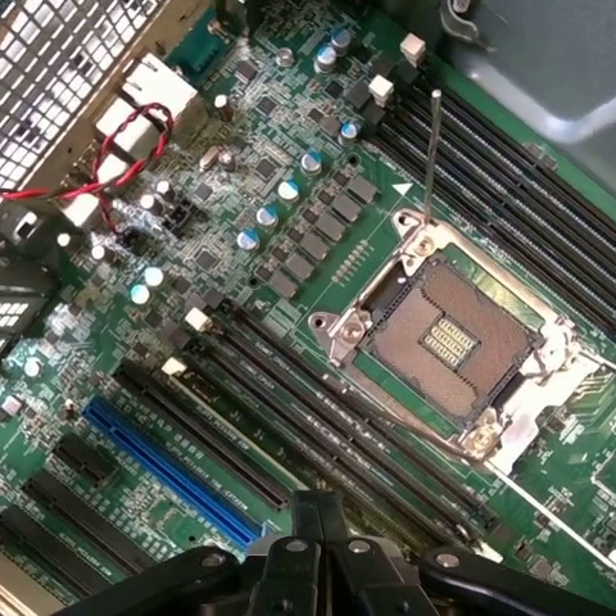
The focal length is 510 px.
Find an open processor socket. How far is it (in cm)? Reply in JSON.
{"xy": [451, 339], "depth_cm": 21.3}
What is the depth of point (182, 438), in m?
0.218
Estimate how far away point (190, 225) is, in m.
0.217
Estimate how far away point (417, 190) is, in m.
0.214
